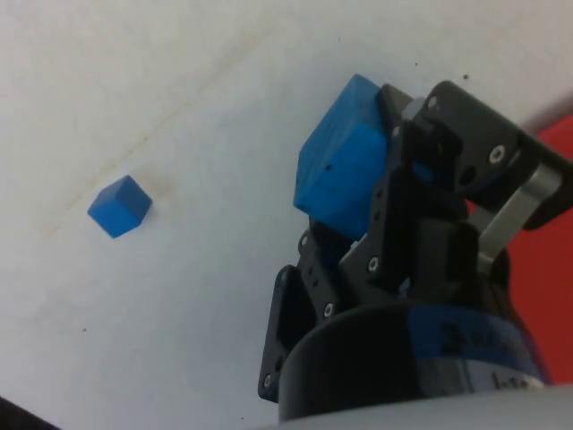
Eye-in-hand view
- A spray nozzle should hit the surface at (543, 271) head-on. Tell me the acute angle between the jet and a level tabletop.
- 89°
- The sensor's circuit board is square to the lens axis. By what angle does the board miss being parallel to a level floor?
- 36°
